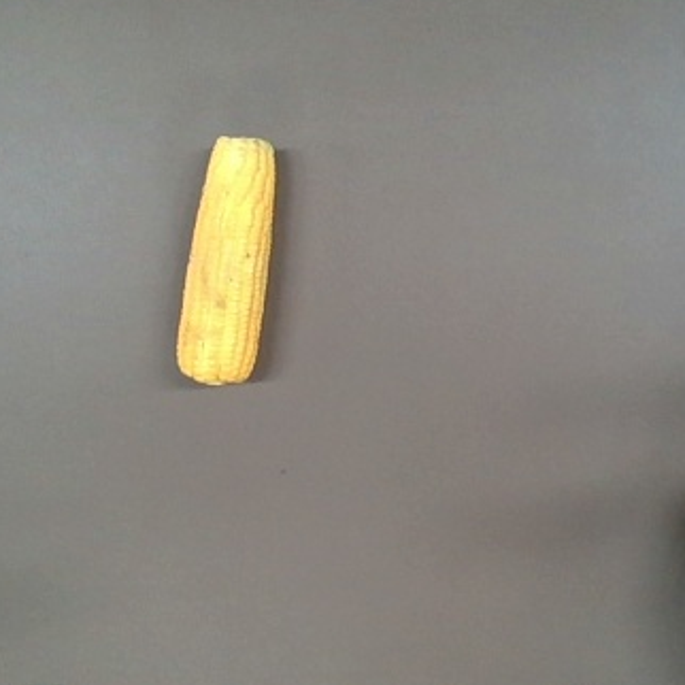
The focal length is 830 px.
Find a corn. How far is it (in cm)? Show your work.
Location: (230, 241)
Edges: (212, 384), (245, 140)
Apparent size = √((245 − 212)² + (384 − 140)²) = 246 px
Physical size ≈ 15.2 cm
Depth = focal length × physical size / apparent size = 830 × 15.2 / 246 = 51.3 cm
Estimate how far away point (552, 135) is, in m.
0.542
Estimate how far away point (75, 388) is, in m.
0.564
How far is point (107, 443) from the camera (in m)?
0.573
